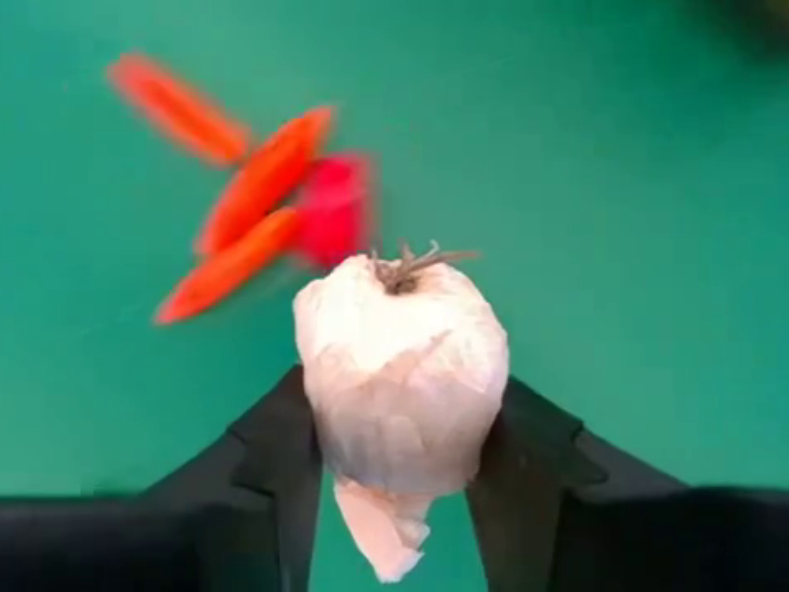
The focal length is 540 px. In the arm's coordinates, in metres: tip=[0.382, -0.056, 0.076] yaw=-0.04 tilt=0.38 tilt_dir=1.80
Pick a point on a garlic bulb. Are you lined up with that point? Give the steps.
Garlic bulb: at (398, 328)
Spot straight below the gripper: (379, 384)
Offset right in the image ≈ 0.004 m
Offset up in the image ≈ 0.012 m
Image right, in the arm's axes = (cos(yaw), sin(yaw)) = (cos(-0.04), sin(-0.04)) = (0.999, -0.040)
Image up, in the arm's axes = (-sin(yaw), cos(yaw)) = (0.040, 0.999)
Move = offset right * image right + offset up * image up = 0.004 * (0.999, -0.040) + 0.012 * (0.040, 0.999) = (0.004, 0.012) m
New position = tip + move = (0.382, -0.056) + (0.004, 0.012) = (0.386, -0.044) m
Length of the move = sqrt(0.004^2 + 0.012^2) = 0.013 m
Lined up (within 0.02 m)? 0.013 < 0.02, so yes
